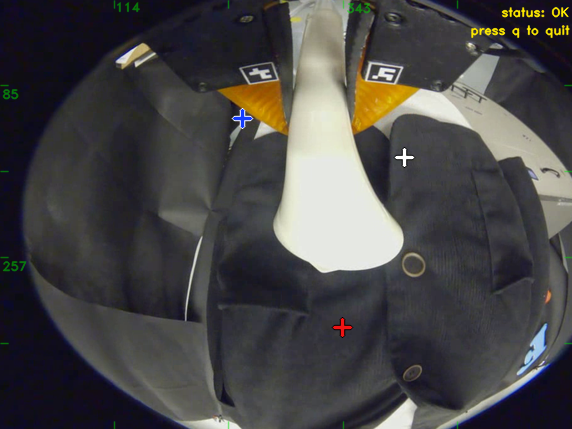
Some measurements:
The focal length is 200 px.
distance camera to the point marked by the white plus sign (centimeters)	15.8
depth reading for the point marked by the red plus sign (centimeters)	14.1
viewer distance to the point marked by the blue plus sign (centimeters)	108.0
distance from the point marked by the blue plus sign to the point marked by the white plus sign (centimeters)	117.5
